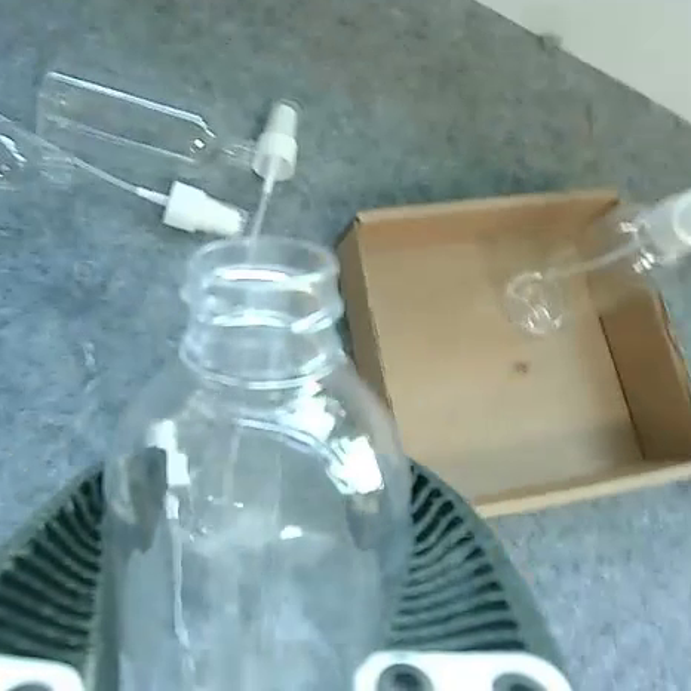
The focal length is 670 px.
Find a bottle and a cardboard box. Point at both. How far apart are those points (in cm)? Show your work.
Bottle: pixel (617, 254), depth ≈ 30.6 cm
Cardboard box: pixel (528, 423), depth ≈ 35.5 cm
Difference in the image plane ≈ 8.6 cm
Depth difference = 35.5 - 30.6 = 4.9 cm
Total distance = √(difference in the image plane² + depth difference²) = √(8.6² + 4.9²) = 9.9 cm
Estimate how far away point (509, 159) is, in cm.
40.7
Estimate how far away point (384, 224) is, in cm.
33.5
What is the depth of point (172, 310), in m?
0.344
